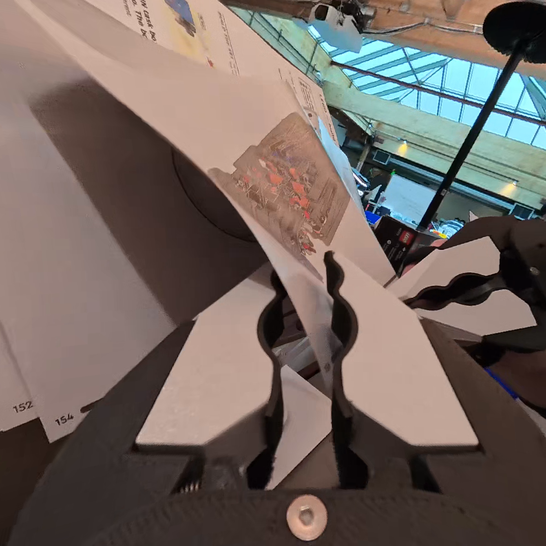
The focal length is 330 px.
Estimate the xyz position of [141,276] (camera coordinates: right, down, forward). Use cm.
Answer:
(-6.4, 0.3, 17.4)

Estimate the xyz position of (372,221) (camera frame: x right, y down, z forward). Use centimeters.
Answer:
(95.7, -47.2, 300.7)

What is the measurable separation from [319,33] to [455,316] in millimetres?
5259

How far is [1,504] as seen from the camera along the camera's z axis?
23.8 cm

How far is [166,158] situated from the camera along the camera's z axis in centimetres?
19.9

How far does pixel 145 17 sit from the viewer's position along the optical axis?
0.780ft

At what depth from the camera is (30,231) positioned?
14.8 cm

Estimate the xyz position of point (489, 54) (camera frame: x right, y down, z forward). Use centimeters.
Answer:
(255.7, -253.7, 369.7)

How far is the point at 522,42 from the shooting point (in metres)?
1.403

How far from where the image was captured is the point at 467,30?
3720 mm

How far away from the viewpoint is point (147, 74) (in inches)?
5.43

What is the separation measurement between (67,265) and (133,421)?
10.8 centimetres

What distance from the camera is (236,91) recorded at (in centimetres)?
16.5

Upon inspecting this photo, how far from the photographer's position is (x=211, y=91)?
150 millimetres

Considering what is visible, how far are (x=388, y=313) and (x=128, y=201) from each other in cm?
14.5

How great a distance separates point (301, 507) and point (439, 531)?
21 mm

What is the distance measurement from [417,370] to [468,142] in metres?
1.843

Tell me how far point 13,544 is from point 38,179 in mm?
142
